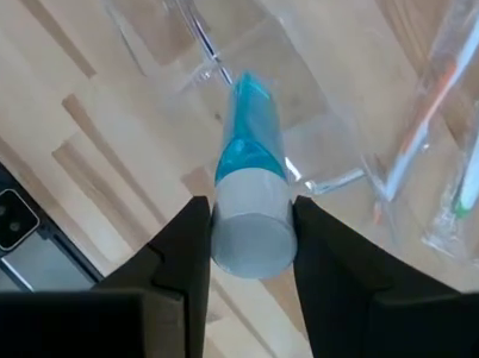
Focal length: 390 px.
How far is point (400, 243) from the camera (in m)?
0.272
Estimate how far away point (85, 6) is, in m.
0.259
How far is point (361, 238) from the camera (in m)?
0.078
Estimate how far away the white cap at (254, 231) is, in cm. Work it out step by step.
Real size: about 2.7 cm
Opposite edges: (254, 168), (254, 277)
Size in the image = 277 - 168 = 109 px
Depth = focal length * real size / size in the image = 390 * 2.7 / 109 = 9.7 cm
